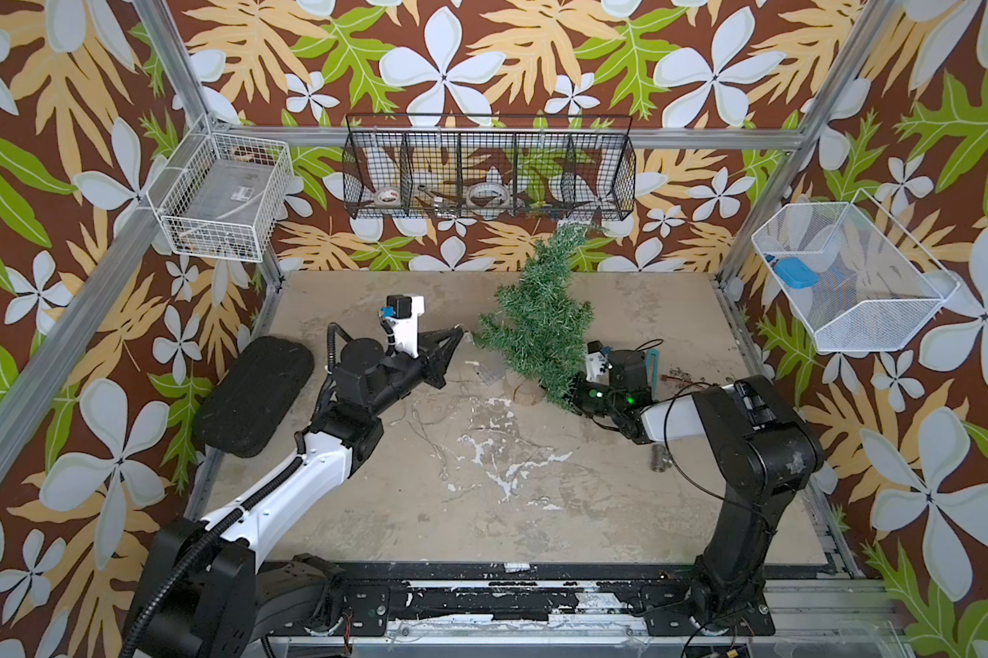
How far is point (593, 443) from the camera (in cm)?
94.5
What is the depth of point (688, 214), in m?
1.136
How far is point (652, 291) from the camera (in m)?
1.211
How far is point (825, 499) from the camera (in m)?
0.923
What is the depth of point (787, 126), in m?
0.956
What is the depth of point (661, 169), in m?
1.034
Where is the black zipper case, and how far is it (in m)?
(254, 369), 0.978 m
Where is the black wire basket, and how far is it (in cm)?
(427, 167), 101.8 cm
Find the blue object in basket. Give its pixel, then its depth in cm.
(790, 268), 87.9 cm
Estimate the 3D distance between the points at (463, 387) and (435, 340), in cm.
34.0
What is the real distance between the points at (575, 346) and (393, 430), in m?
0.421
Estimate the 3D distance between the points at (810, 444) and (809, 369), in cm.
53.3
